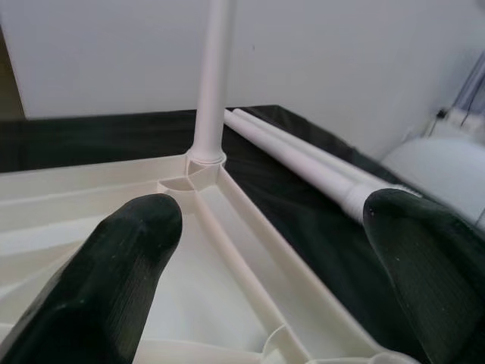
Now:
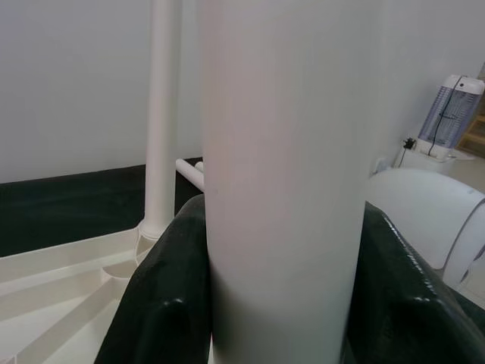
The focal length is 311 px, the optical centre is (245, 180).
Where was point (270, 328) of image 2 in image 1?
out of view
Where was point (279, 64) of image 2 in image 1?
out of view
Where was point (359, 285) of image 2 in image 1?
on the gripper
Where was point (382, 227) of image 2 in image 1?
on the gripper
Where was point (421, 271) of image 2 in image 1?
on the gripper
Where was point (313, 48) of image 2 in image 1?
out of view
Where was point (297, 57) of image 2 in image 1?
out of view
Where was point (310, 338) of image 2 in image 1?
out of view
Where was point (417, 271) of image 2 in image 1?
on the gripper
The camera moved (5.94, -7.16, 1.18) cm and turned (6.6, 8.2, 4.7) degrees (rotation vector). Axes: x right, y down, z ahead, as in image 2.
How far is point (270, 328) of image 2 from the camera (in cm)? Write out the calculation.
Same point in image 1: out of view, so can't triangulate
Estimated depth ≈ 6.1 cm
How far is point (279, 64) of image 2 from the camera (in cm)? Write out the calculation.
Same point in image 1: out of view, so can't triangulate
Estimated depth ≈ 5.4 cm
